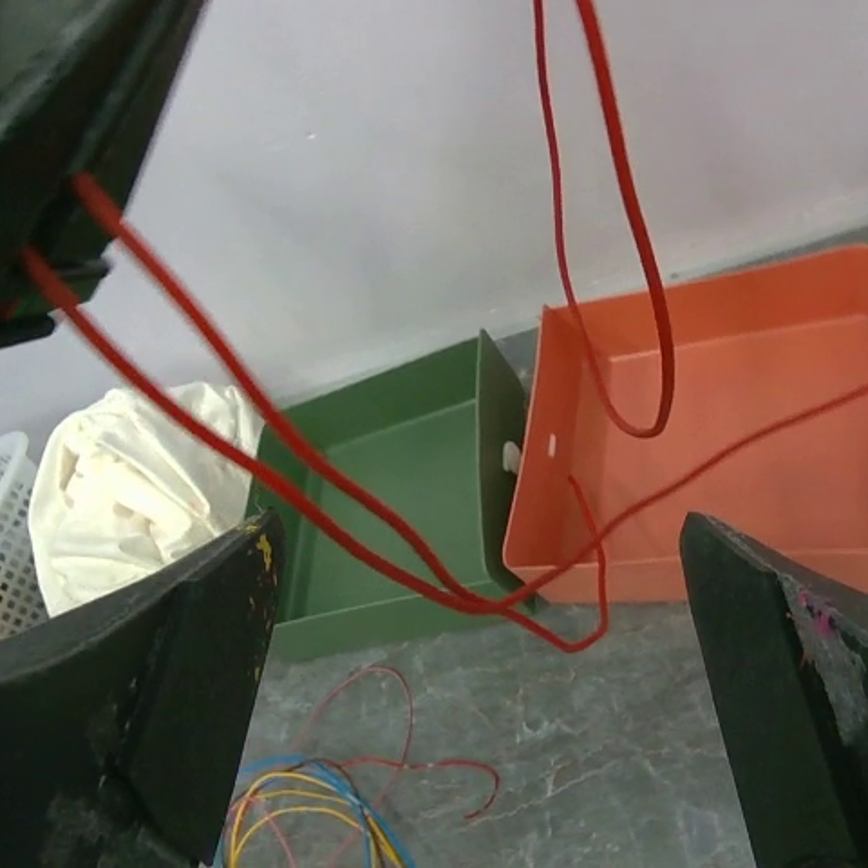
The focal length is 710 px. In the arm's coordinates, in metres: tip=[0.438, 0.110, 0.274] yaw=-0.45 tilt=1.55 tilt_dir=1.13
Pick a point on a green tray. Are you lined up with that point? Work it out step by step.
Green tray: at (416, 433)
Going straight down, the gripper lands at: (730, 788)
Error right in the image: about -0.177 m
Error up in the image: about 0.271 m
Image right, in the arm's axes = (cos(yaw), sin(yaw)) = (cos(-0.45), sin(-0.45)) = (0.900, -0.435)
Image up, in the arm's axes = (-sin(yaw), cos(yaw)) = (0.435, 0.900)
Move = error right * image right + error up * image up = -0.177 * (0.900, -0.435) + 0.271 * (0.435, 0.900) = (-0.041, 0.321) m
Target = tip + move = (0.438, 0.110) + (-0.041, 0.321) = (0.397, 0.431) m
Distance to move = sqrt((-0.041)^2 + 0.321^2) = 0.324 m
Lined up (within 0.02 m)? 0.324 >= 0.02, so no
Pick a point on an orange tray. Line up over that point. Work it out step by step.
Orange tray: at (774, 339)
Going straight down, the gripper lands at: (730, 788)
Error right in the image: about 0.086 m
Error up in the image: about 0.247 m
Image right, in the arm's axes = (cos(yaw), sin(yaw)) = (cos(-0.45), sin(-0.45)) = (0.900, -0.435)
Image up, in the arm's axes = (-sin(yaw), cos(yaw)) = (0.435, 0.900)
Move = error right * image right + error up * image up = 0.086 * (0.900, -0.435) + 0.247 * (0.435, 0.900) = (0.185, 0.185) m
Target = tip + move = (0.438, 0.110) + (0.185, 0.185) = (0.623, 0.295) m
Distance to move = sqrt(0.185^2 + 0.185^2) = 0.262 m
Lined up to begin with (within 0.02 m)? 0.262 >= 0.02, so no
